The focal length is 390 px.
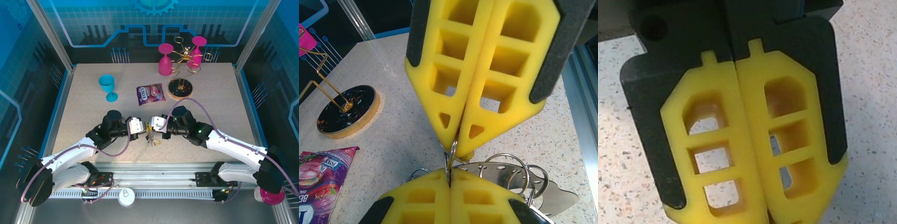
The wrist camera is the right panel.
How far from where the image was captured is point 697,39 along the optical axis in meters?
0.097

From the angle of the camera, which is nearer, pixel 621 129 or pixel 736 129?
pixel 736 129

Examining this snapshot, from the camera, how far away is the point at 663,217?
281 millimetres

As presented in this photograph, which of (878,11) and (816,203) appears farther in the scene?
(878,11)

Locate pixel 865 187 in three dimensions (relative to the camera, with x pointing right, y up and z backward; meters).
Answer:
(0.109, -0.069, -0.344)

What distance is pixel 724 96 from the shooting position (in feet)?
0.317

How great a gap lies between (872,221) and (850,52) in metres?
0.202

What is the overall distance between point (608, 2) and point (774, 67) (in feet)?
0.138

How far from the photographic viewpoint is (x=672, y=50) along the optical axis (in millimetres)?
96

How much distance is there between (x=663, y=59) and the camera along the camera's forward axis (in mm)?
95

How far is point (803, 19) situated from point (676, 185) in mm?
53

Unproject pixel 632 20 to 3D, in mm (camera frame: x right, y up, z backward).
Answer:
(-29, 23, -99)

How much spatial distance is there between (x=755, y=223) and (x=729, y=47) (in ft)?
0.154

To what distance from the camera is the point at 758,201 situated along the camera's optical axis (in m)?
0.103

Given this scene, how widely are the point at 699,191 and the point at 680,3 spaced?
1.88 inches

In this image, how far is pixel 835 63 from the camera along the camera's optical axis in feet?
0.332

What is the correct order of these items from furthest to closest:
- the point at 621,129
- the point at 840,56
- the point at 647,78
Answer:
the point at 840,56
the point at 621,129
the point at 647,78

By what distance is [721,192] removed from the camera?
11.77 inches

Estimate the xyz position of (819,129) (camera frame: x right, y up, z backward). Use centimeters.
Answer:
(2.0, -0.5, -10.3)

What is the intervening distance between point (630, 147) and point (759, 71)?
0.231 meters

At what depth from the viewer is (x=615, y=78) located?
1.101ft

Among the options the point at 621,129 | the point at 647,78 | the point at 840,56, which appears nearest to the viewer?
the point at 647,78

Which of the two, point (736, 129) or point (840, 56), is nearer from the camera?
point (736, 129)
